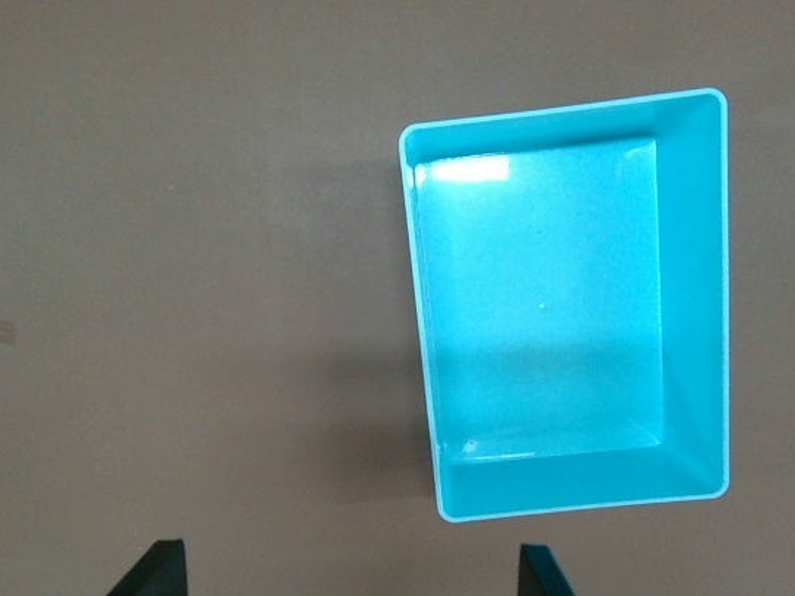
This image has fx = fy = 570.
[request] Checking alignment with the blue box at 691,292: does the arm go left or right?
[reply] right
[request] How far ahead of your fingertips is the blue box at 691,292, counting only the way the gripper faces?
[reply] around 12.7 inches
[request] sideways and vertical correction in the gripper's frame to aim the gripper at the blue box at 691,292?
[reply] right 10.5 inches; up 2.9 inches
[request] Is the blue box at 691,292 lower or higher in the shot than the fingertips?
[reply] higher
